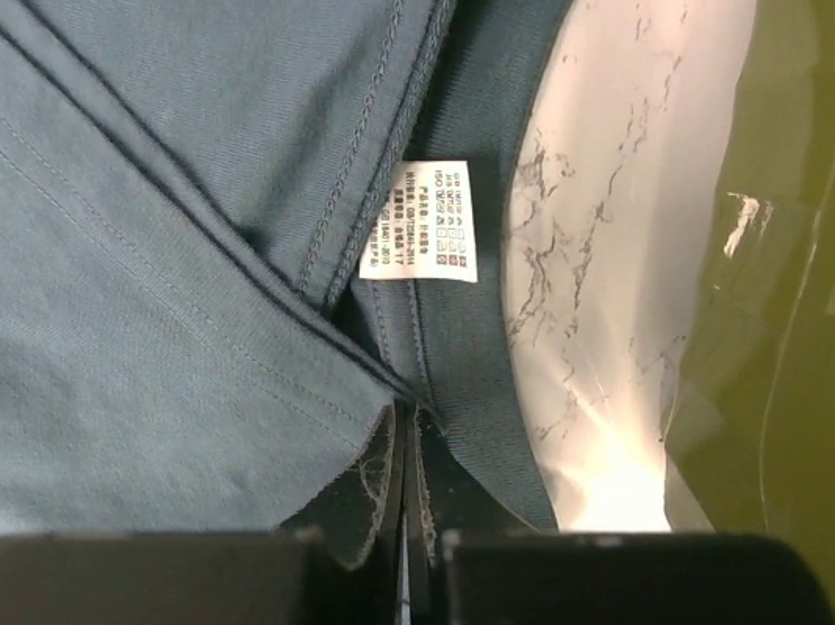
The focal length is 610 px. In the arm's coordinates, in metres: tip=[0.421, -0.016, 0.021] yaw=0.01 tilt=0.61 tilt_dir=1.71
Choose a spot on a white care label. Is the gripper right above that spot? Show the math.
White care label: pixel (419, 219)
Where the gripper would land: (407, 413)
Offset right in the image ≈ 0.003 m
Offset up in the image ≈ 0.049 m
Image right, in the arm's axes = (cos(yaw), sin(yaw)) = (cos(0.01), sin(0.01)) = (1.000, 0.010)
Image up, in the arm's axes = (-sin(yaw), cos(yaw)) = (-0.010, 1.000)
Move = offset right · image right + offset up · image up = 0.003 · (1.000, 0.010) + 0.049 · (-0.010, 1.000) = (0.003, 0.049) m
Target = tip + move = (0.421, -0.016) + (0.003, 0.049) = (0.424, 0.033) m
Distance to move = √(0.003² + 0.049²) = 0.049 m
Lined up (within 0.02 m)? 0.049 ≥ 0.02, so no
